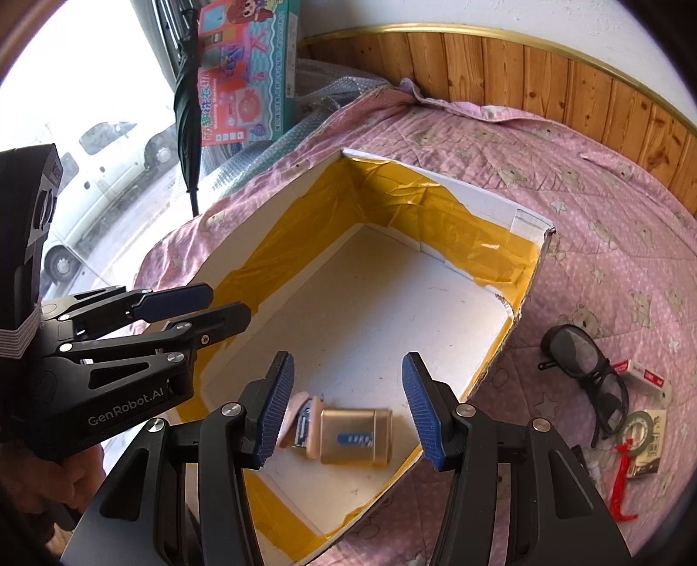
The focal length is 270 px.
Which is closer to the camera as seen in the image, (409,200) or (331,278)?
(409,200)

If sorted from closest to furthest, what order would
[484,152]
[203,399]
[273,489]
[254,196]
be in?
1. [273,489]
2. [203,399]
3. [484,152]
4. [254,196]

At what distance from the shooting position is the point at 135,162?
8.951 feet

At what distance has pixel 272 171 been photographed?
1.622 feet

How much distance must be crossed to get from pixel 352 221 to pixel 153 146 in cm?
434.6

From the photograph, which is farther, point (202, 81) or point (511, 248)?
point (202, 81)

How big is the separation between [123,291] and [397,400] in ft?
0.785

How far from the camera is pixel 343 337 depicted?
276mm

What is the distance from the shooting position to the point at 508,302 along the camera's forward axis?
0.240m

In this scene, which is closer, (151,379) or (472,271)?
(151,379)

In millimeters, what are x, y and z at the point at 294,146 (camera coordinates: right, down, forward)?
(-111, -313, 528)

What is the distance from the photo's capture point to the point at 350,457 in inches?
6.86

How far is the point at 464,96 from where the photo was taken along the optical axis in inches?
17.74

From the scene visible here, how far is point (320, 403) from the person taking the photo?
223 mm

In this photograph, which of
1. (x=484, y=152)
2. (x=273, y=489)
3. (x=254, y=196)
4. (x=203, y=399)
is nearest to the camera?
(x=273, y=489)

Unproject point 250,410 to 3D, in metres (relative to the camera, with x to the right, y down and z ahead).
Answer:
(-0.031, 0.040, 0.077)

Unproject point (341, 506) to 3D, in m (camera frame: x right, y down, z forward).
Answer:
(-0.003, 0.195, 0.183)

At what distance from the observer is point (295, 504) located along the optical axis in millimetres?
190

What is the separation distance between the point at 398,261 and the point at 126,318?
274mm

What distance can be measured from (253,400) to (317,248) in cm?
24.9

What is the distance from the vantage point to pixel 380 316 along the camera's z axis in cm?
27.9

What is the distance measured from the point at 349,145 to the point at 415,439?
1.658 ft

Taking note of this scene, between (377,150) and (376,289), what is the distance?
270 millimetres
